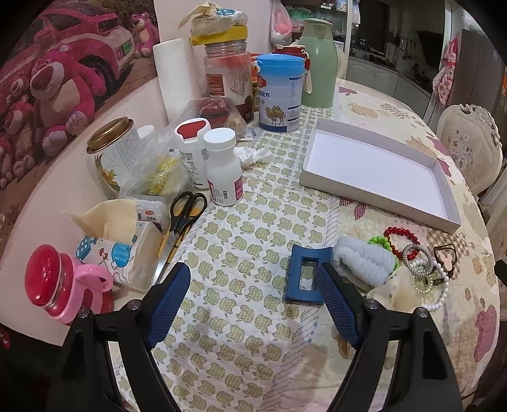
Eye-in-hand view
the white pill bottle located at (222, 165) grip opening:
0.04 metres.
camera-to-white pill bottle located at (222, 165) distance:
0.24 metres.
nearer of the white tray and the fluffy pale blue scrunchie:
The fluffy pale blue scrunchie.
